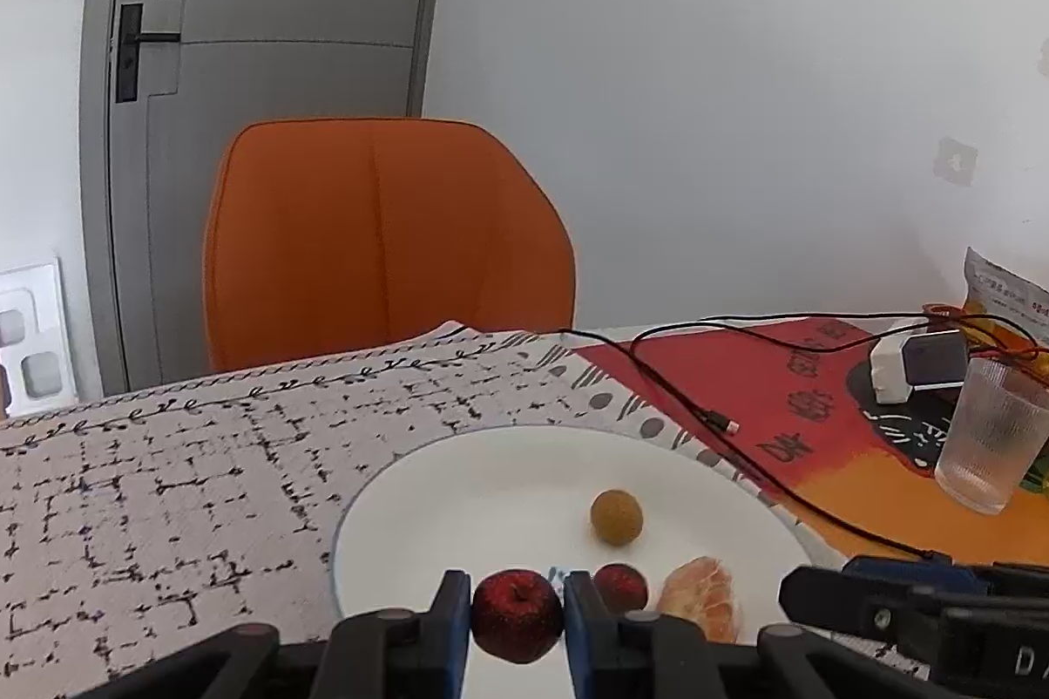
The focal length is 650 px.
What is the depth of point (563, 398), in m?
0.45
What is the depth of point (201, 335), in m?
1.51
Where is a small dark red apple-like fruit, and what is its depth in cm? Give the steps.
Pixel: (515, 612)
Edge pixels: (517, 569), (517, 662)
Span in the image = 662 - 569 = 93 px
Physical span ≈ 2.0 cm
Depth = focal length · physical span / span in the image = 650 · 2.0 / 93 = 14.0 cm
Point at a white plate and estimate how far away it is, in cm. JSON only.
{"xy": [485, 502], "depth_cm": 31.3}
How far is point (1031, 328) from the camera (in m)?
0.52
